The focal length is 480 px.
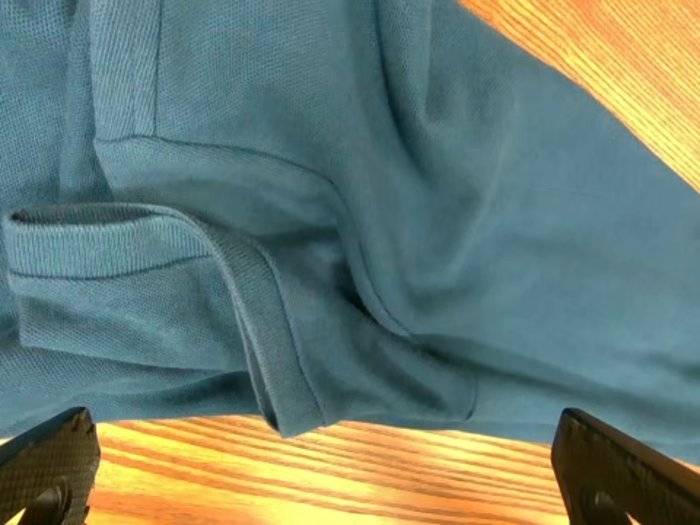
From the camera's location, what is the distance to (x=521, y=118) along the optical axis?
0.229 m

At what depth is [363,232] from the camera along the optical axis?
218 mm

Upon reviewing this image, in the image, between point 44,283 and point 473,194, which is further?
point 473,194

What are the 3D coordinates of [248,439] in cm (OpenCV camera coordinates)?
(-5.2, 9.1, 23.9)

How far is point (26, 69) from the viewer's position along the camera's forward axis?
14.9 cm

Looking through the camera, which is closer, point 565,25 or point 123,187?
point 123,187

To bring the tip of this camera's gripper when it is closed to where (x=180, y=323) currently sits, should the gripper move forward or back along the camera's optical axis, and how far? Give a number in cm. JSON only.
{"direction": "forward", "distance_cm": 9.5}

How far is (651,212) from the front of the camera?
0.289m

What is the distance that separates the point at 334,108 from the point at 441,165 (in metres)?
0.059

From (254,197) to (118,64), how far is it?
6.7cm

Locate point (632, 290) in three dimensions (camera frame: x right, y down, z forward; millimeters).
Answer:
(180, 18, 309)

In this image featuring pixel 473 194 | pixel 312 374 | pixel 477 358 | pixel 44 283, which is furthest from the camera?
pixel 477 358

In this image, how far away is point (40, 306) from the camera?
0.170 meters

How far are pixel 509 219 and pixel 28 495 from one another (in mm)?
230

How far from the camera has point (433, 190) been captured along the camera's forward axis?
0.739 ft

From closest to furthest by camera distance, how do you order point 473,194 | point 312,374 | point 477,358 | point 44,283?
1. point 44,283
2. point 312,374
3. point 473,194
4. point 477,358

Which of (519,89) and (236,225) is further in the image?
(519,89)

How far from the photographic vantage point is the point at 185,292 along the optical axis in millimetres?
189

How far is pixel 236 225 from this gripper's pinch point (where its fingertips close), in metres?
0.116

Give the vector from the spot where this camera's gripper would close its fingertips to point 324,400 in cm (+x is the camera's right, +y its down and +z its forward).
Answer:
(-0.6, 2.7, 11.3)

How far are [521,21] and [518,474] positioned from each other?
29.0 centimetres

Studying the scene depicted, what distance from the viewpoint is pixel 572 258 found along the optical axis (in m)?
0.278

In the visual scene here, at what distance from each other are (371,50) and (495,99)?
0.217 feet

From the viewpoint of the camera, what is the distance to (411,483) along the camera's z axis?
299mm

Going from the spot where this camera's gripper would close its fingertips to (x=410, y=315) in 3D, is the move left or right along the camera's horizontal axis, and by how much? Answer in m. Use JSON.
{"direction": "right", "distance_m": 0.036}

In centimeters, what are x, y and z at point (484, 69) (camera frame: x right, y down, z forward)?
(6.0, -8.6, 21.2)

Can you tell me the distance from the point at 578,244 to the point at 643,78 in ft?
0.299
